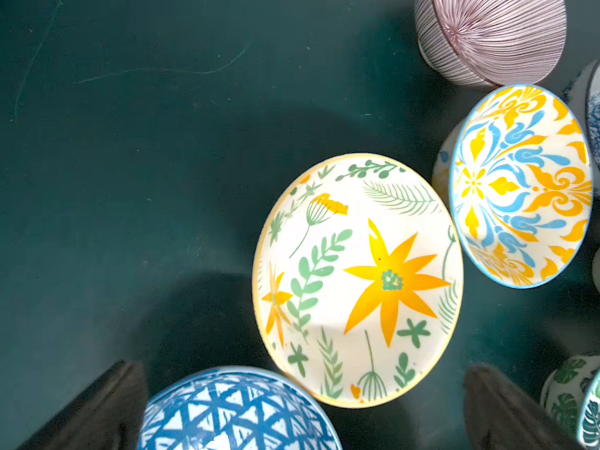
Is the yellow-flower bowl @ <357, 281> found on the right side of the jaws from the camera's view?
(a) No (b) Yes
(b)
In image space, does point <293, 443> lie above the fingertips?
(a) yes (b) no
(b)
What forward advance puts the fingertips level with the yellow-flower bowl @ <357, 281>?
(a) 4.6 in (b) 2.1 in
(a)
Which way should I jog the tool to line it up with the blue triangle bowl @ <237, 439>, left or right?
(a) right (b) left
(b)
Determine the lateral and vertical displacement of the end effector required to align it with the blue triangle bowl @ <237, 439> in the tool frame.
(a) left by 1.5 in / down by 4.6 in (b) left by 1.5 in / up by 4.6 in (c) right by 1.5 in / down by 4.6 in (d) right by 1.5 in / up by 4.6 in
(a)
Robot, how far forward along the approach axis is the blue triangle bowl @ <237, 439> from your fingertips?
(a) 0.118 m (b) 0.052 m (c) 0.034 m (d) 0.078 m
(b)
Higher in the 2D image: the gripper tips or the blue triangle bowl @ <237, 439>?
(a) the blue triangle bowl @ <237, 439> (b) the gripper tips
(b)
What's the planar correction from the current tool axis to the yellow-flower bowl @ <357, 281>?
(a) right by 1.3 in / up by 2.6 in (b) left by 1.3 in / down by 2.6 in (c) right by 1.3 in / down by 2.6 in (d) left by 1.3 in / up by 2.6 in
(c)
